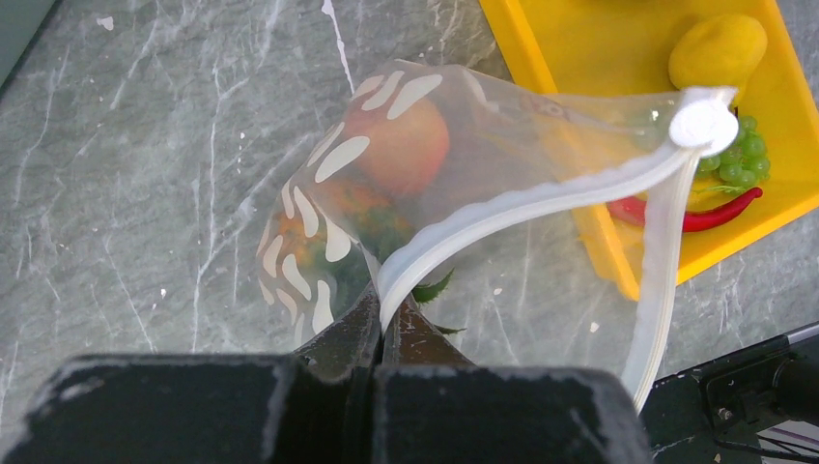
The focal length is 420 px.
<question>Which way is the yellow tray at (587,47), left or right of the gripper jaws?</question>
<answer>right</answer>
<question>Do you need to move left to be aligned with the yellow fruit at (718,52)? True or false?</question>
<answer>false</answer>
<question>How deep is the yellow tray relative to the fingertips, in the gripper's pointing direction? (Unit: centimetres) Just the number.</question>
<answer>32.0</answer>
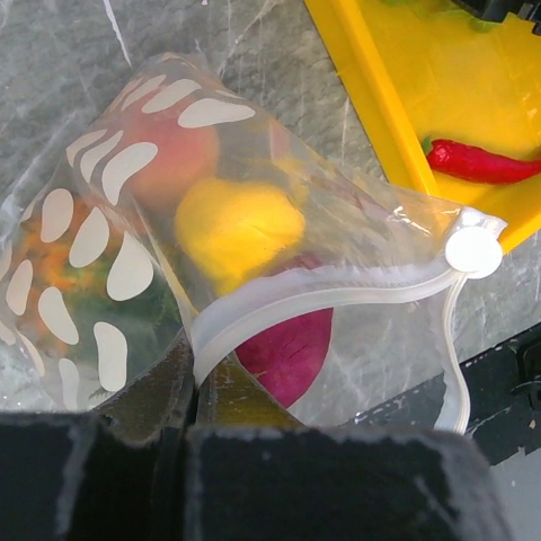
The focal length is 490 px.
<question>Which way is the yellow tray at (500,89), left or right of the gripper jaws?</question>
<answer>right</answer>
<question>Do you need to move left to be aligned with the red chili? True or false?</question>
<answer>false</answer>
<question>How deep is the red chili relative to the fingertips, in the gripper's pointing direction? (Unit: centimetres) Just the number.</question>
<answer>25.4</answer>
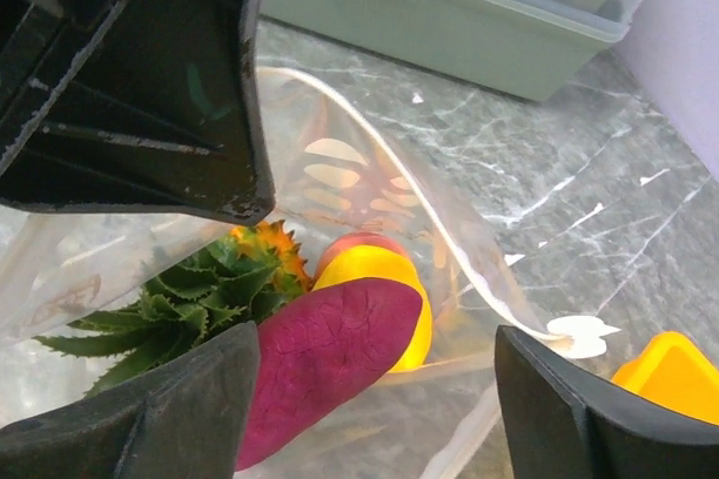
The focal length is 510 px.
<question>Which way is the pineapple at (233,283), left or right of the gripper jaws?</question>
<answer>left</answer>
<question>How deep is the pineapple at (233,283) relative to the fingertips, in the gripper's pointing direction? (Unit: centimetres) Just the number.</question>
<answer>6.3</answer>
